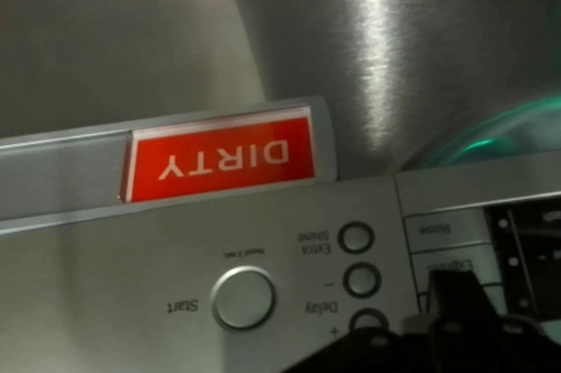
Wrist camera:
The z-distance from the camera to the red DIRTY label at pixel (224, 155) is 221 mm.
The physical width of the round Start button at pixel (244, 299) comes out to 23 mm.
The round Start button at pixel (244, 299) sits 181 mm from the camera.
